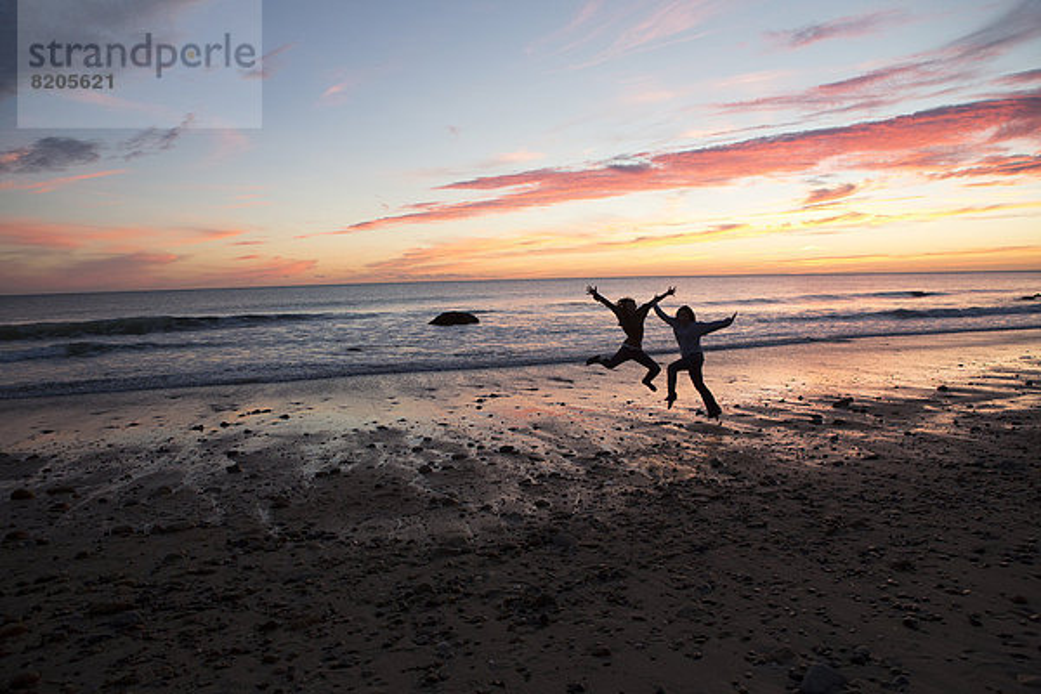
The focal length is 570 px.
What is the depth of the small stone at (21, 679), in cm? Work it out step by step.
Endpoints: (7, 682), (39, 678)
Real size ≈ 21.2 cm
Apparent size = sqrt((39 - 7)^2 + (682 - 678)^2) = 32 px
Distance = focal length * real size / apparent size = 570 * 21.2 / 32 = 377.6 cm
